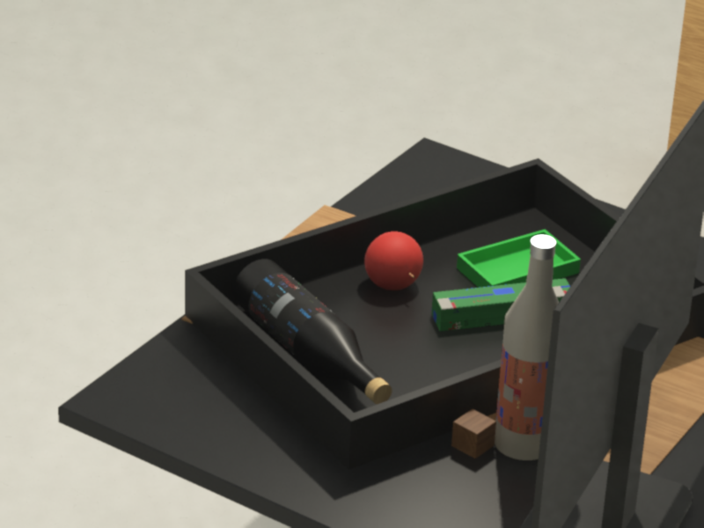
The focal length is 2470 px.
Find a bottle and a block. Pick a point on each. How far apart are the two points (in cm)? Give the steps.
Bottle: at (305, 326), depth ≈ 322.6 cm
Block: at (473, 433), depth ≈ 309.9 cm
Difference in the image plane ≈ 25.0 cm
Depth difference = 322.6 − 309.9 = 12.7 cm
Straight-line distance = √(difference in the image plane² + depth difference²) = √(25.0² + 12.7²) = 28.0 cm
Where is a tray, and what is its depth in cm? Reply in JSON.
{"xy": [512, 261], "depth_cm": 350.2}
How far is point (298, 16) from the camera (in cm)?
554.1
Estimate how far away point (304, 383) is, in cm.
312.3
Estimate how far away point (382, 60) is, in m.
5.379
